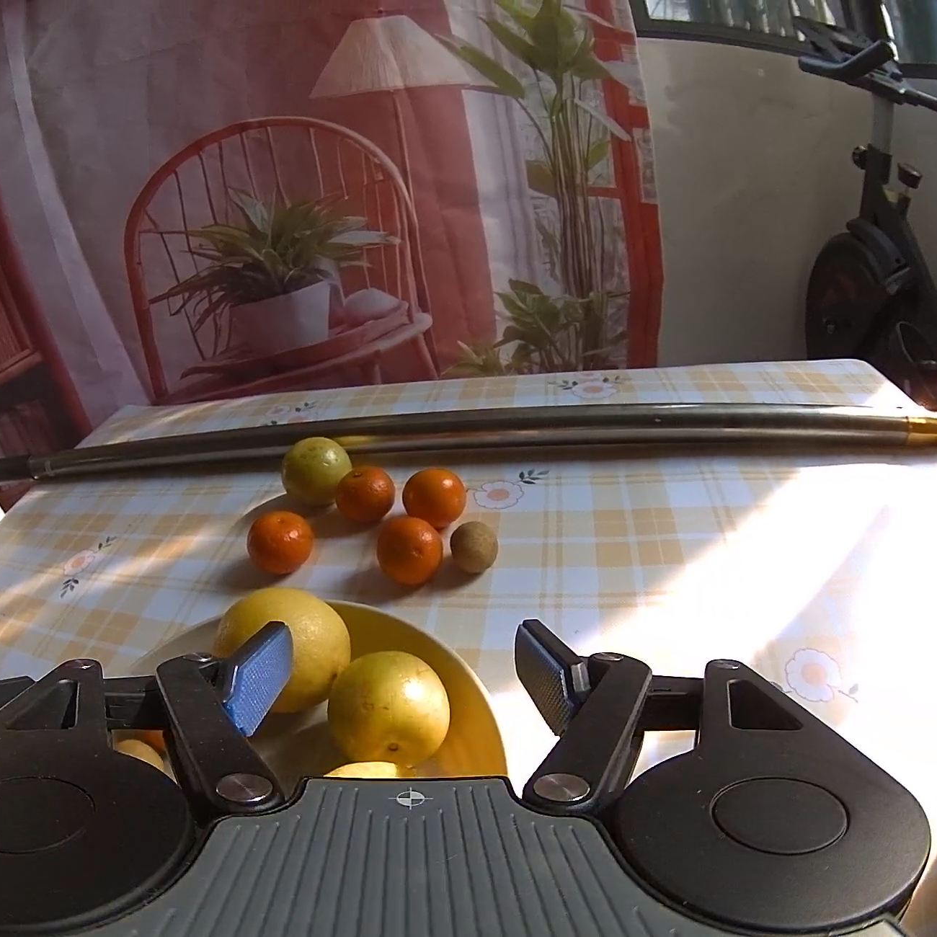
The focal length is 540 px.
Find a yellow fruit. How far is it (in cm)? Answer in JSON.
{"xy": [386, 704], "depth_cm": 18.1}
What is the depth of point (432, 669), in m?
0.216
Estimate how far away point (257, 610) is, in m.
0.216
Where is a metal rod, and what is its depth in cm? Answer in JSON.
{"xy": [599, 424], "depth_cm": 34.7}
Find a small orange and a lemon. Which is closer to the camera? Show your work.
Small orange: at (278, 541), depth ≈ 30.3 cm
Lemon: at (314, 466), depth ≈ 34.7 cm
Compare the depths: 30.3 < 34.7
Answer: small orange
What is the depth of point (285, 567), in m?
0.308
